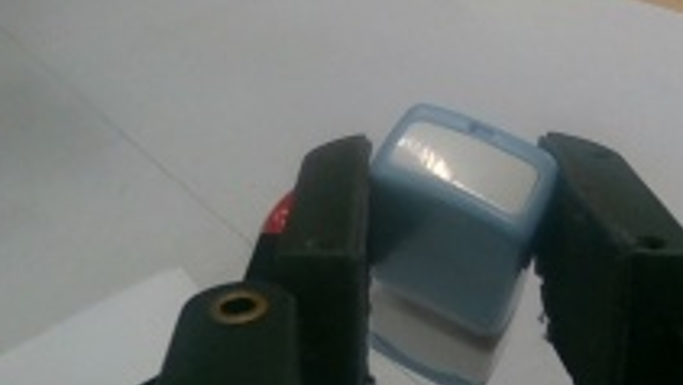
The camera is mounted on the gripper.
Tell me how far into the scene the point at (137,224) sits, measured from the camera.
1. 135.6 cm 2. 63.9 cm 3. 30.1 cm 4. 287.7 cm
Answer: 3
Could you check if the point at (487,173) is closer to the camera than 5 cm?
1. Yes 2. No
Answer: 2
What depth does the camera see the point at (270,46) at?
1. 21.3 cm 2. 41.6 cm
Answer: 2
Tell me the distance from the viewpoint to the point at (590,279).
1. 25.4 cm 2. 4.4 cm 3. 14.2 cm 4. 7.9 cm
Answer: 4
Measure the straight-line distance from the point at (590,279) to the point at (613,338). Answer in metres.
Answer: 0.007 m
